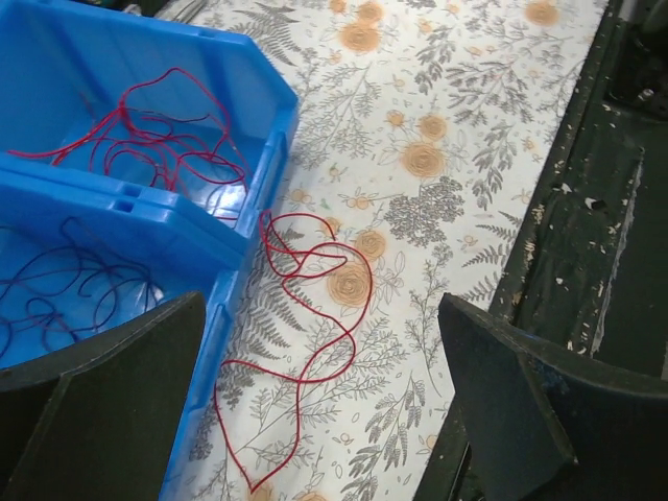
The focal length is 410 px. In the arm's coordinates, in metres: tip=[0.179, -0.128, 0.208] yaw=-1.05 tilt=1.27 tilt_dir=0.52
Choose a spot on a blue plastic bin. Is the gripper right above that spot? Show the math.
Blue plastic bin: at (73, 56)
Where the gripper would land: (320, 368)
Offset right in the image ≈ -0.222 m
Offset up in the image ≈ 0.256 m
Image right, in the arm's axes = (cos(yaw), sin(yaw)) = (cos(-1.05), sin(-1.05)) = (0.498, -0.867)
Image up, in the arm's axes = (-sin(yaw), cos(yaw)) = (0.867, 0.498)
Move = offset right × image right + offset up × image up = -0.222 × (0.498, -0.867) + 0.256 × (0.867, 0.498) = (0.111, 0.320) m
Goal = tip + move = (0.179, -0.128) + (0.111, 0.320) = (0.290, 0.192) m
Distance to move = √(0.111² + 0.320²) = 0.339 m
Lined up (within 0.02 m)? 0.339 ≥ 0.02, so no
